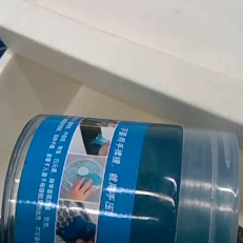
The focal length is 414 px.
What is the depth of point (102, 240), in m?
0.114
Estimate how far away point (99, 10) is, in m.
0.182
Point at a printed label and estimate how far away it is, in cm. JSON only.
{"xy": [120, 215], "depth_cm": 11.3}
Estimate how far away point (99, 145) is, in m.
0.124
